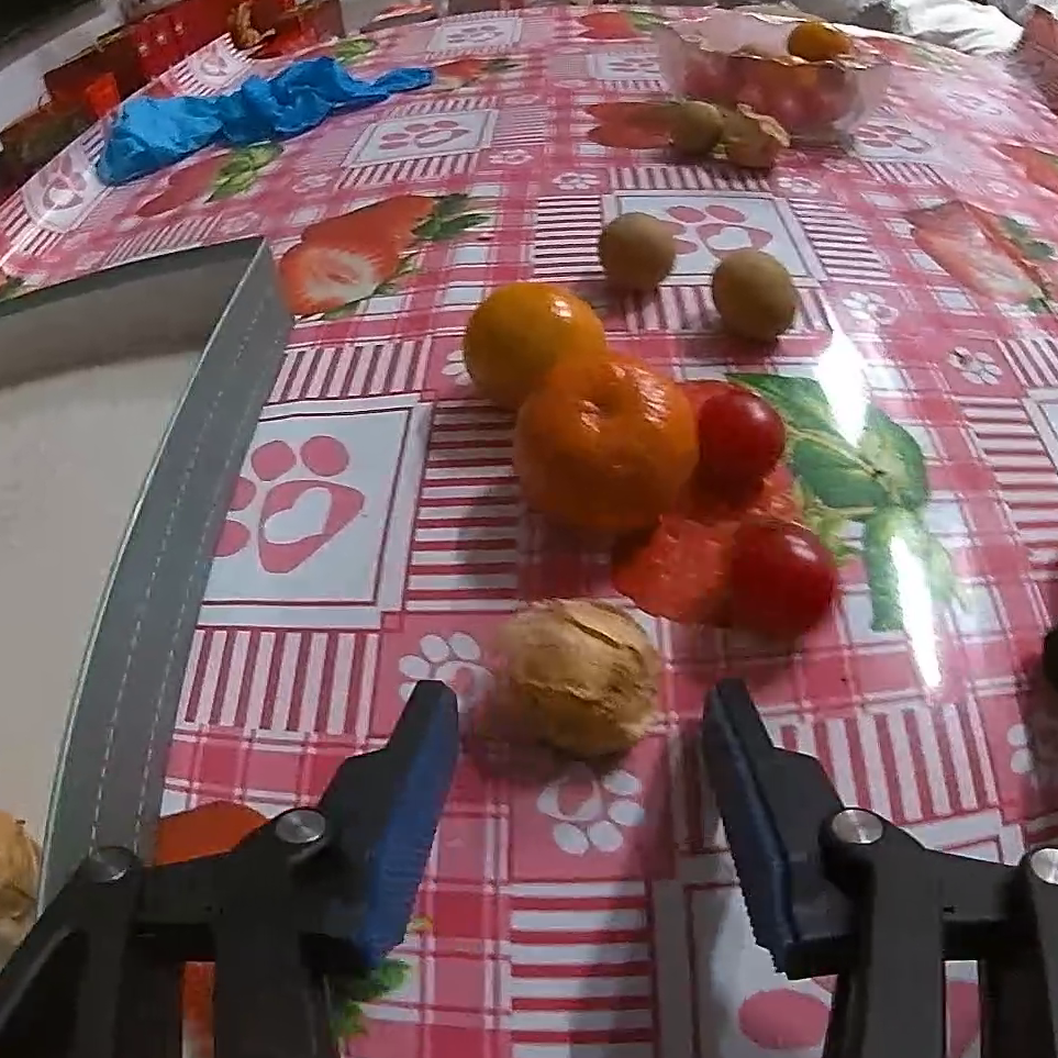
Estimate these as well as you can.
Which item is narrower across in real life, the small brown fruit seen at (x=753, y=289) or the mandarin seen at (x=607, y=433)?
small brown fruit

Going by the photo, to move the cherry tomato seen at (x=783, y=571) to where the mandarin is, would you go right or left?
left

From the small brown fruit seen at (x=753, y=289) to the mandarin seen at (x=607, y=433): what is the 3D move in camera-relative left/right, up/down and forward/back? (Unit: cm) No need to be exact.
left 4; down 5; back 5

On screen, must the small brown fruit seen at (x=753, y=289) move down or up to reach the cherry tomato seen at (x=783, y=571)?
down

